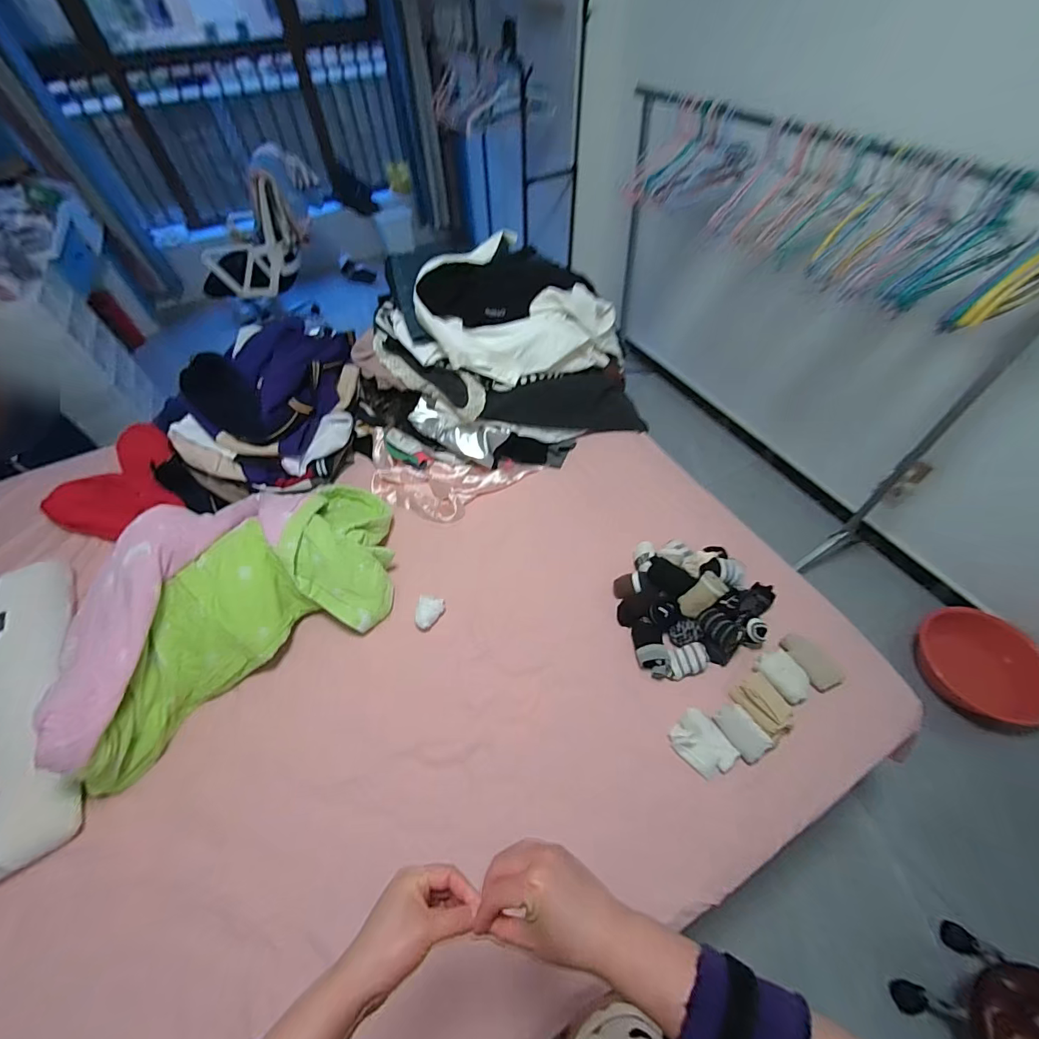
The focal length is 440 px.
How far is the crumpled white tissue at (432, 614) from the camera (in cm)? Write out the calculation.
Edges: (427, 596), (427, 631)
Real span ≈ 8.1 cm
Apparent span = 631 − 596 = 35 px
Depth = focal length × real span / apparent span = 440 × 8.1 / 35 = 101.8 cm
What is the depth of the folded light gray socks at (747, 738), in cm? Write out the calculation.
Edges: (723, 705), (763, 757)
Real span ≈ 12.4 cm
Apparent span = √((763 − 723)² + (757 − 705)²) = 66 px
Depth = focal length × real span / apparent span = 440 × 12.4 / 66 = 82.7 cm
